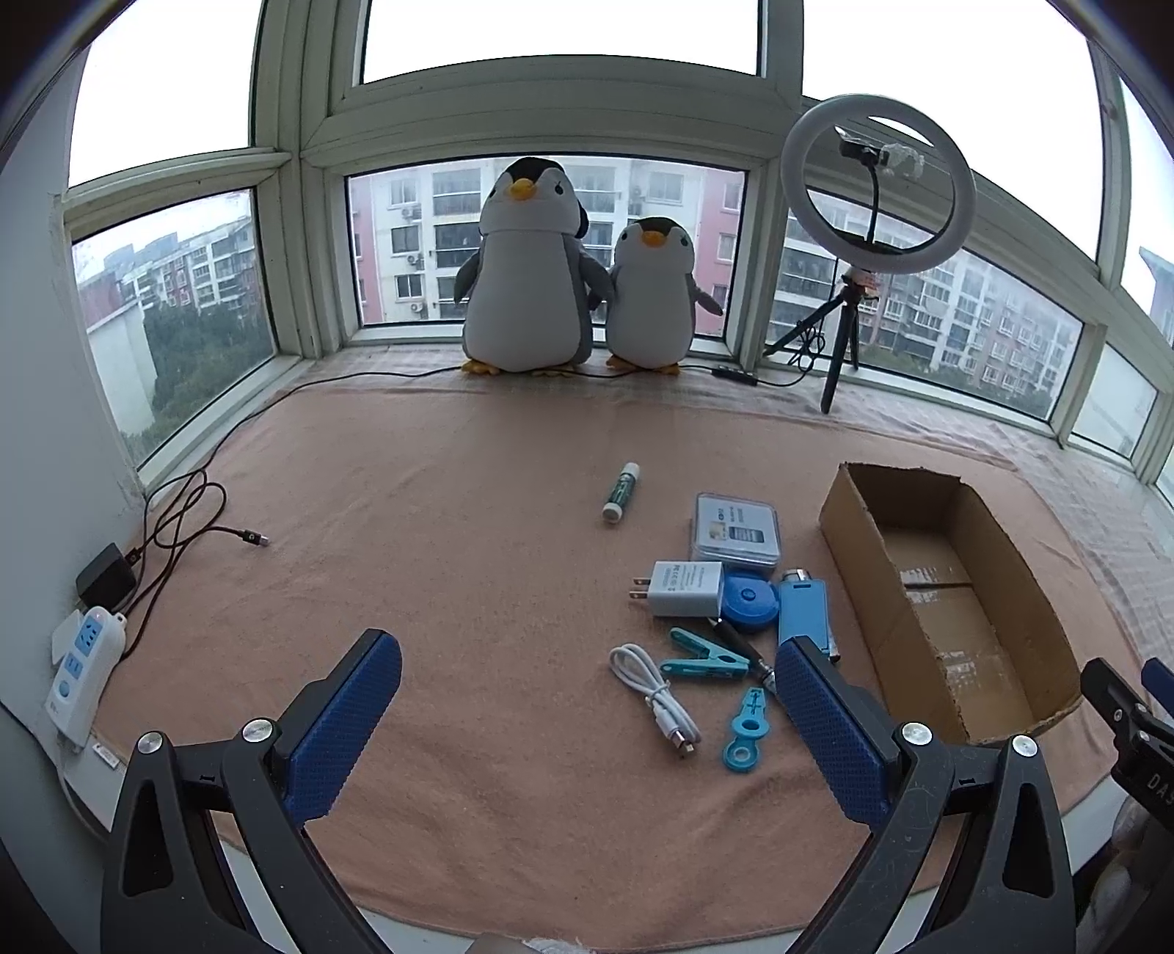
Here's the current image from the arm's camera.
Operator: The charger — how wide is it in reality?
Robot: 38 mm.
